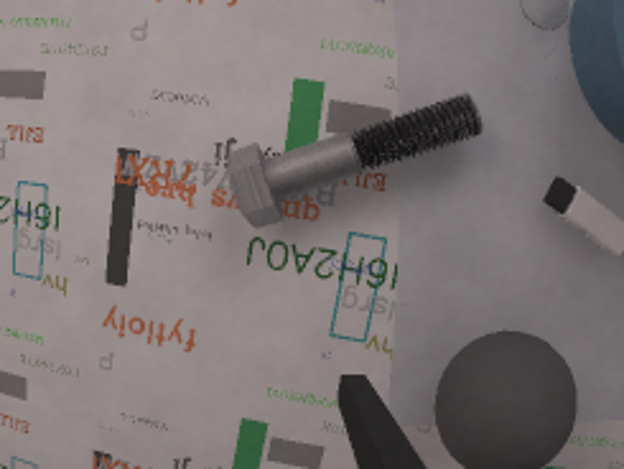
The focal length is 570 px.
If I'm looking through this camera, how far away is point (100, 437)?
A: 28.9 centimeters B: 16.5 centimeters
A
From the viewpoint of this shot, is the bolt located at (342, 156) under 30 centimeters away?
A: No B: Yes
B
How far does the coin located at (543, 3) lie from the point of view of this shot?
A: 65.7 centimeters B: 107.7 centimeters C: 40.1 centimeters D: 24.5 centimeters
D
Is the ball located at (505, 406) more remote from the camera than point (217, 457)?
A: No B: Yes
A
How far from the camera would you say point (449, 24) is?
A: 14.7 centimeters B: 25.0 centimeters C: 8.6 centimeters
B
